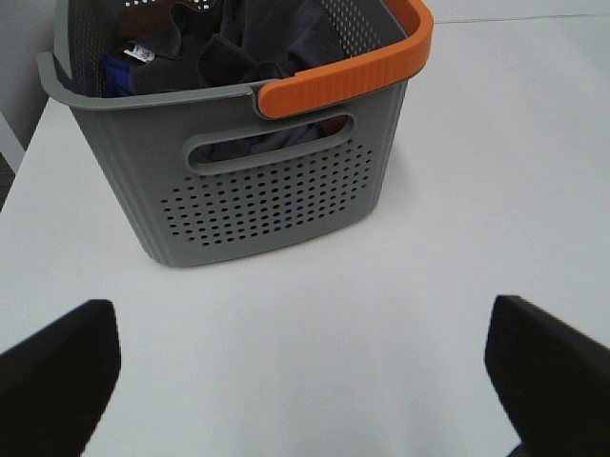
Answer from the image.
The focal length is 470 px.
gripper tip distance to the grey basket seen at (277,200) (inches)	10.2
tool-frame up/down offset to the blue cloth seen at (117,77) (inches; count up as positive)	1.0
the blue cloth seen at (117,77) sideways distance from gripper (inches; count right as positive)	-7.3
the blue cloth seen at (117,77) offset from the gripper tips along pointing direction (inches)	15.9
